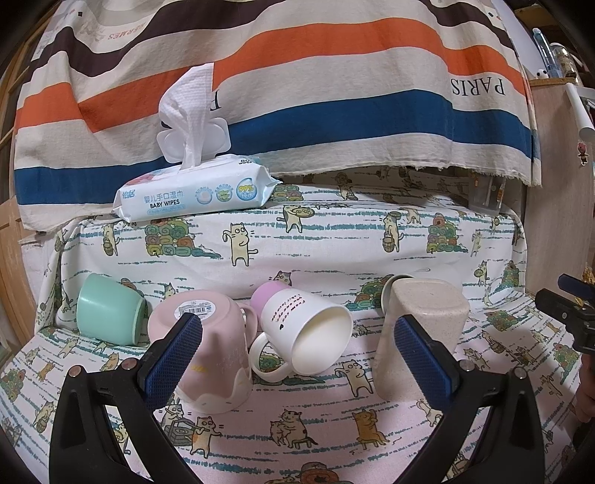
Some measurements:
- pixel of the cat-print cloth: 298,421
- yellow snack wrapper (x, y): no yellow snack wrapper in this image
